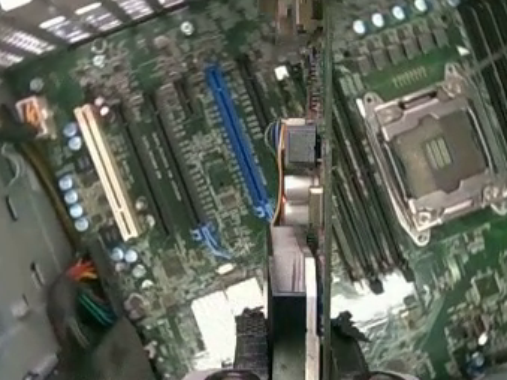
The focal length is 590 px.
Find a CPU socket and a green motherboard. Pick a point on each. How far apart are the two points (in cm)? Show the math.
CPU socket: at (429, 147), depth ≈ 37.3 cm
Green motherboard: at (446, 307), depth ≈ 37.8 cm
Offset in the image plane ≈ 10.4 cm
Depth offset = 37.8 − 37.3 = 0.5 cm
Distance = √(offset in the image plane² + depth offset²) = √(10.4² + 0.5²) = 10.4 cm
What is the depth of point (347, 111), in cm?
37.2
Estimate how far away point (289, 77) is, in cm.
36.4
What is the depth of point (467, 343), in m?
0.379
